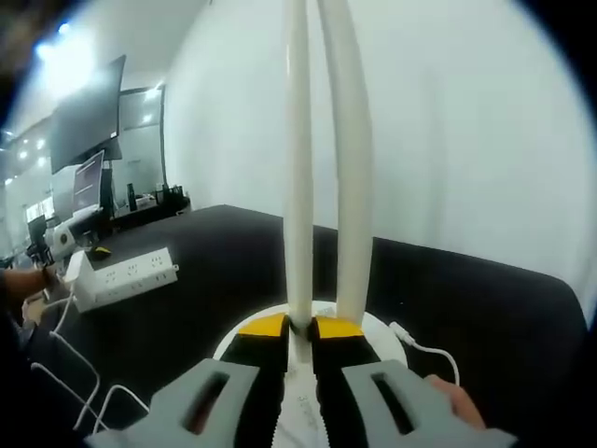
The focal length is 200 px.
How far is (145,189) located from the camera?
6.831 feet

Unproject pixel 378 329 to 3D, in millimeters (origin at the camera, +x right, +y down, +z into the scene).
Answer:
(63, 85, 136)

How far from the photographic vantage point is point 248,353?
0.231ft

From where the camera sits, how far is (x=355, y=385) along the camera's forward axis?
0.157ft

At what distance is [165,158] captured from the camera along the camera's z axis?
206.8cm

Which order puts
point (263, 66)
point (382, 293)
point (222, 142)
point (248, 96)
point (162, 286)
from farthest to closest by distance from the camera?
point (222, 142) → point (248, 96) → point (263, 66) → point (162, 286) → point (382, 293)

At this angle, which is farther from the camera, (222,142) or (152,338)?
(222,142)

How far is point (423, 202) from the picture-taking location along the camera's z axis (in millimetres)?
289

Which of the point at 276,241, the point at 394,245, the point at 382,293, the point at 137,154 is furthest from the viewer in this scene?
the point at 137,154

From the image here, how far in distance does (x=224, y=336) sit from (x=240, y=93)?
2.413 feet

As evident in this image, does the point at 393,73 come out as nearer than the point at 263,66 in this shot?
Yes

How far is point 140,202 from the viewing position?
118.4 cm

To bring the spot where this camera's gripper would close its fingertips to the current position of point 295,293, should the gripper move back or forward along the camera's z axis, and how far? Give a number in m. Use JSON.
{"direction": "back", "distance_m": 0.029}

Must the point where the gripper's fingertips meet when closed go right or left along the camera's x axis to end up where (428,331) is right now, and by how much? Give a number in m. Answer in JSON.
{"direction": "right", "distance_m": 0.106}

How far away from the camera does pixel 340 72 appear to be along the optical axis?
68 millimetres

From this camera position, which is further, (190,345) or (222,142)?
(222,142)

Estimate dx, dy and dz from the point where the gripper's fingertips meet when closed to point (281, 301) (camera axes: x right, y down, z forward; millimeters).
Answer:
(-33, 30, 81)

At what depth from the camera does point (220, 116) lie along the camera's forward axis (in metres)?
0.713

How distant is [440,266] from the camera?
9.13 inches

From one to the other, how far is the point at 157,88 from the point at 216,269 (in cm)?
310.0

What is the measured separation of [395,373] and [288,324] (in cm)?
6.4

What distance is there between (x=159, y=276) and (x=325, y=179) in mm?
373

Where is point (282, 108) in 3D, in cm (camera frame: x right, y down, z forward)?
(-4.8, -31.2, 45.8)

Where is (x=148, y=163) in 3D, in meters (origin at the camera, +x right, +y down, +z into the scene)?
(-2.078, -0.853, 2.019)

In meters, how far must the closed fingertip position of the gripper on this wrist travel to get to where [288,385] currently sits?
0.060

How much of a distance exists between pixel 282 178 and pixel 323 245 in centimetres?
26.1

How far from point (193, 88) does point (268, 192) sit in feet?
3.483
